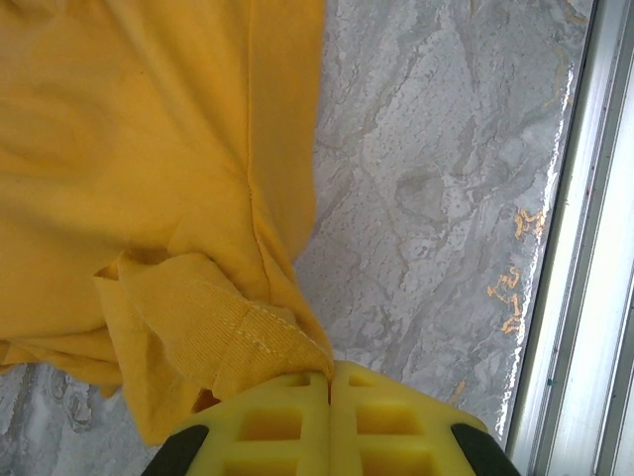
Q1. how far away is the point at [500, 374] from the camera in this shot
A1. 21.8 cm

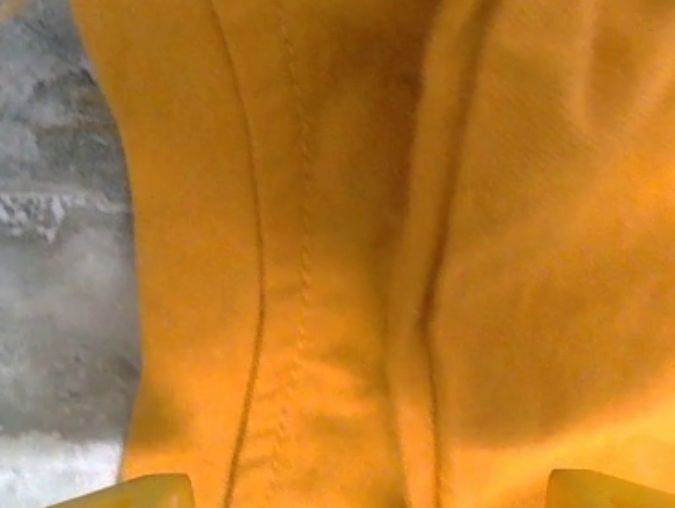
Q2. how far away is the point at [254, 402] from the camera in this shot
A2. 10.3 cm

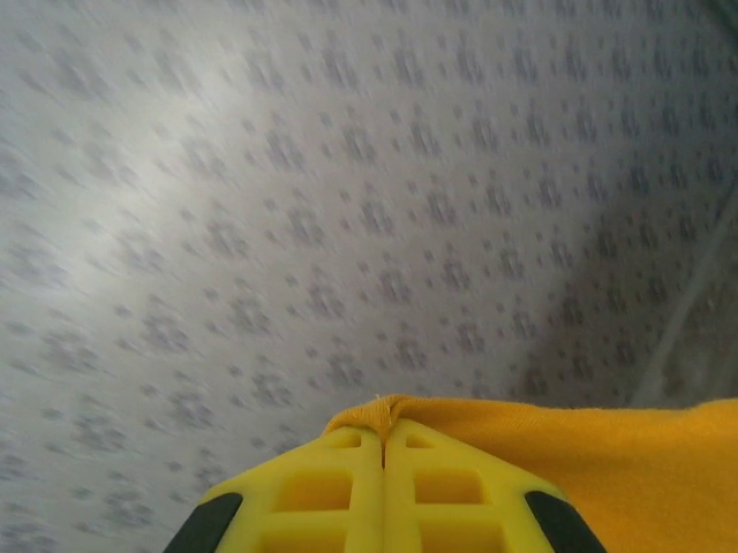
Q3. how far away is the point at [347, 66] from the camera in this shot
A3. 51.9 cm

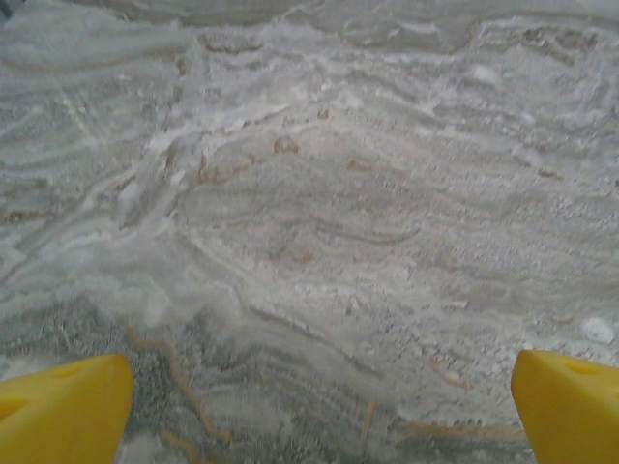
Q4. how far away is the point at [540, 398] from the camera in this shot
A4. 8.3 cm

